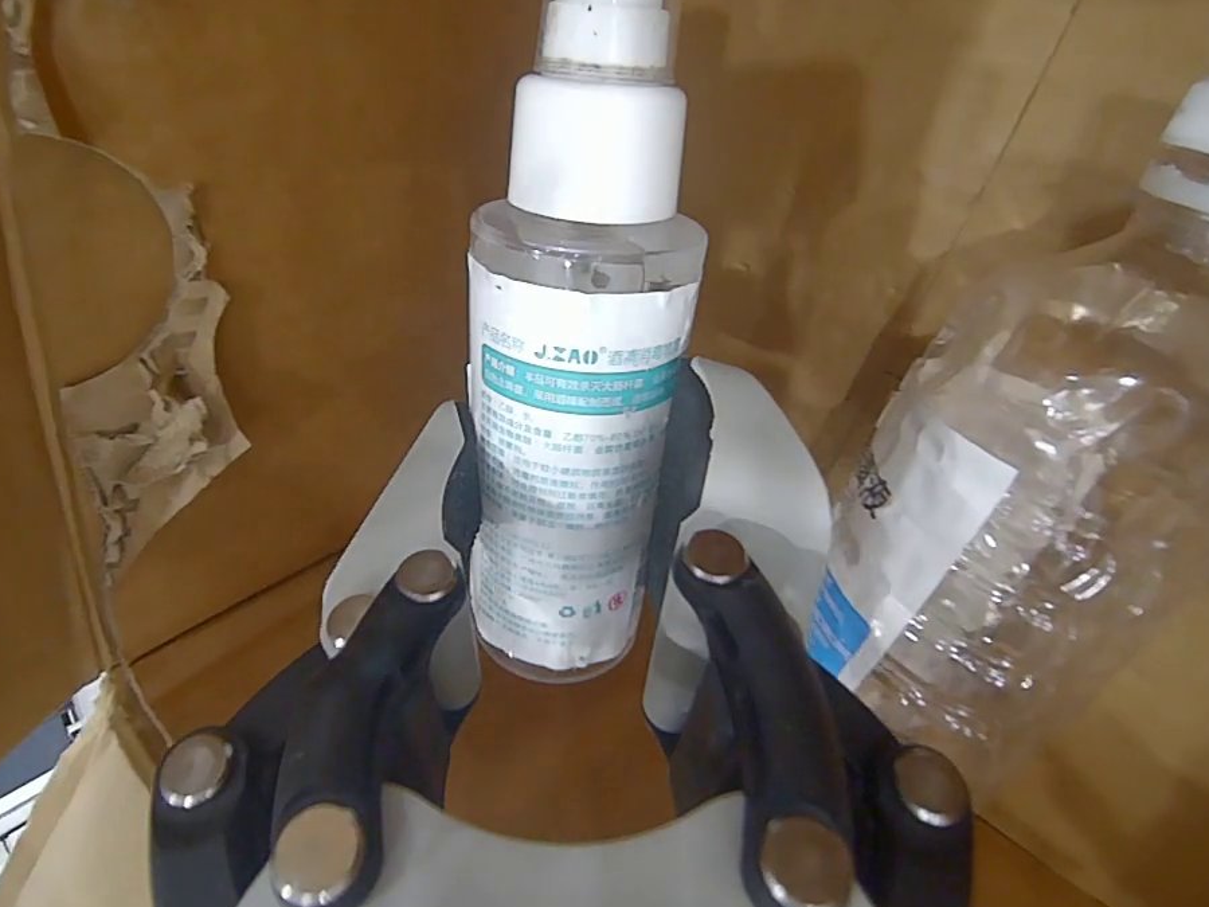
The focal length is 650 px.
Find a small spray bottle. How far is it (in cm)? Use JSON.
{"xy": [586, 268], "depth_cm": 9.1}
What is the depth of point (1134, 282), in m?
0.101
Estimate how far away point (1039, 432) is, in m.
0.104
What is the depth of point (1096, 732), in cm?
16.2
